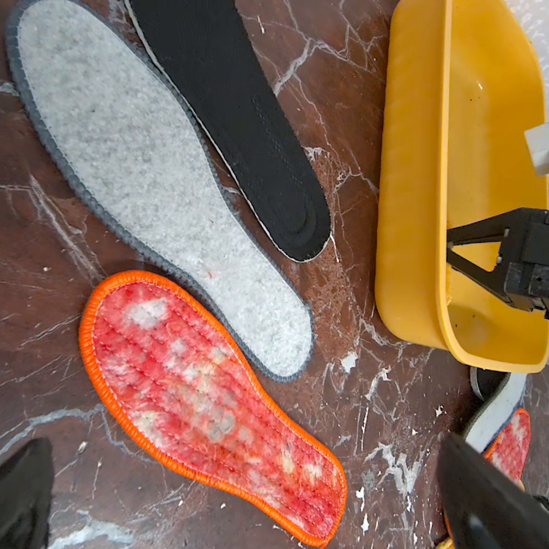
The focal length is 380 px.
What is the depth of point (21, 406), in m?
0.17
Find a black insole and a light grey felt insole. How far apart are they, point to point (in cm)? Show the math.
Black insole: at (187, 19), depth ≈ 23.7 cm
Light grey felt insole: at (115, 127), depth ≈ 20.4 cm
Offset across the image ≈ 7.9 cm
Depth offset = 23.7 - 20.4 = 3.3 cm
Total distance = √(offset across the image² + depth offset²) = √(7.9² + 3.3²) = 8.6 cm
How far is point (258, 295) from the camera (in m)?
0.26
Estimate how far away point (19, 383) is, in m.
0.17
